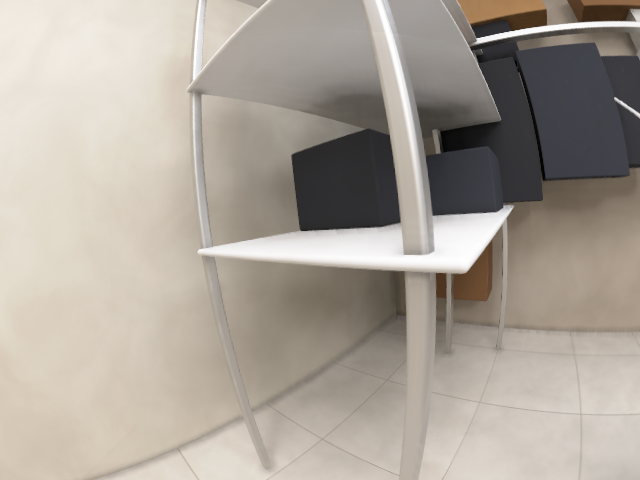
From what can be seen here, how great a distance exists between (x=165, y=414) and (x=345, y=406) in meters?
0.792

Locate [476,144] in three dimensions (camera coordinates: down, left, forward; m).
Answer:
(-0.484, -0.794, 1.145)

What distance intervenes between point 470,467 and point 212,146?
1.553m

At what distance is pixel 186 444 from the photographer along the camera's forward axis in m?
0.819

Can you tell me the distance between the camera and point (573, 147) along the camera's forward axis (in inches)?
30.90

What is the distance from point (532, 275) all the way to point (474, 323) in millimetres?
539

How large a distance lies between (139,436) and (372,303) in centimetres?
159.2

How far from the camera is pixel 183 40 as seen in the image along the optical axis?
0.833 meters

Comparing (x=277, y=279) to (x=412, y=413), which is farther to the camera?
(x=277, y=279)

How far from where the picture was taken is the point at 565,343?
104.2cm

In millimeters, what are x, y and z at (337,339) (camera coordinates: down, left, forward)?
(597, -105, 1536)

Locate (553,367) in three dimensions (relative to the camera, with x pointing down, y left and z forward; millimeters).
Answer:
(662, -1213, 907)

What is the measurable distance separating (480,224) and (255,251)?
0.425 meters

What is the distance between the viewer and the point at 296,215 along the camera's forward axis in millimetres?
1318

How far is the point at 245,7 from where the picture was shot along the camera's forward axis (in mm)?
1037

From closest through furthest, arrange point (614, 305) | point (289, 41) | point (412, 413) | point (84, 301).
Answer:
point (412, 413) < point (289, 41) < point (84, 301) < point (614, 305)

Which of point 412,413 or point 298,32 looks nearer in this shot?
point 412,413

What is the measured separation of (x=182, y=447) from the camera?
799 millimetres

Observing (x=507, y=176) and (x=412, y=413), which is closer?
(x=412, y=413)

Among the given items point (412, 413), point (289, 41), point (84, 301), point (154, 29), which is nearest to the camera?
point (412, 413)

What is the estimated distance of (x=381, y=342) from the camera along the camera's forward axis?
166.1cm

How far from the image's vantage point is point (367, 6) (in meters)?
0.234

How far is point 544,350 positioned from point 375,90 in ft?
5.270
